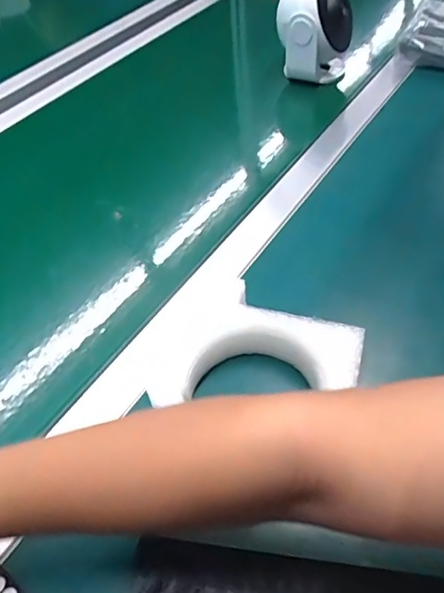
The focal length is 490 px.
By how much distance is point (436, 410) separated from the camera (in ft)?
0.69

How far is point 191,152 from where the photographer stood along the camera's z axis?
146.9cm

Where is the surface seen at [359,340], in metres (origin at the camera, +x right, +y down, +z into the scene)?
(0.104, 0.034, 0.368)

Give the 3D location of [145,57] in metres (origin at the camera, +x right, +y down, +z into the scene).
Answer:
(-0.197, -0.617, 1.300)

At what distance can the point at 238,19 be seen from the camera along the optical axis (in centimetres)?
119.6

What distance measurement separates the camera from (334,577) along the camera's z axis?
293mm

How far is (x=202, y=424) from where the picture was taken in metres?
0.23

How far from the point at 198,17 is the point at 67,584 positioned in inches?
49.66

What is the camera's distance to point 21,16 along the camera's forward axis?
4.285 feet

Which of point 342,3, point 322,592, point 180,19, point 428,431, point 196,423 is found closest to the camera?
point 428,431

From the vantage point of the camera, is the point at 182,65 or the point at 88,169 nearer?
the point at 182,65

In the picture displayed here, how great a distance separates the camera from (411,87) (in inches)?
27.71

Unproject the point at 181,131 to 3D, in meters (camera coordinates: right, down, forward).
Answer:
(-0.115, -0.467, 1.414)

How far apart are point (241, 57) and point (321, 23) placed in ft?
2.13

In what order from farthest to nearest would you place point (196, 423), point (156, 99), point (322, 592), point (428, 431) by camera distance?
point (156, 99)
point (322, 592)
point (196, 423)
point (428, 431)

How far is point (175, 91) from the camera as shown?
135.3 cm

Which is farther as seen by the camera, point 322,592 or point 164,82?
point 164,82

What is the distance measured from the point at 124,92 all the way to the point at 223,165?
0.35 m

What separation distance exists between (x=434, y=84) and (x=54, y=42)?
112.7cm

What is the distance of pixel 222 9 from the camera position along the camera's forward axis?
3.924 ft

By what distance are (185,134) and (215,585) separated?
51.71 inches

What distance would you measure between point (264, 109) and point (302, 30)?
26.42 inches

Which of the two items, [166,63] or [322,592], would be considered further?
[166,63]
